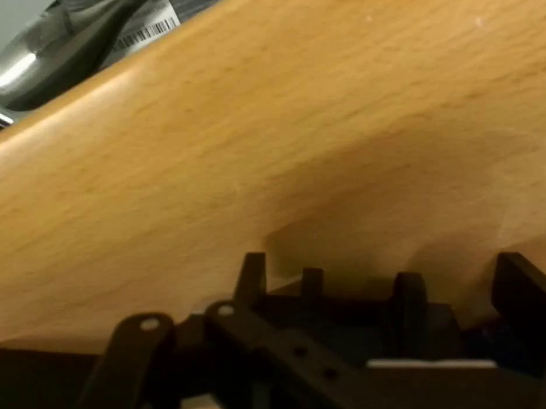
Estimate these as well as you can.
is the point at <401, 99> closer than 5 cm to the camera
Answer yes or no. No
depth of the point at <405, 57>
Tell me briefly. Estimated at 12.0 cm.
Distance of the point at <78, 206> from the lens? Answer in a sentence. It's 16.2 cm away.
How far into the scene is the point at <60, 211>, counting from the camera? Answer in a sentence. That's 16.4 cm.
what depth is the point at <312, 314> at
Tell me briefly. Estimated at 14.6 cm.
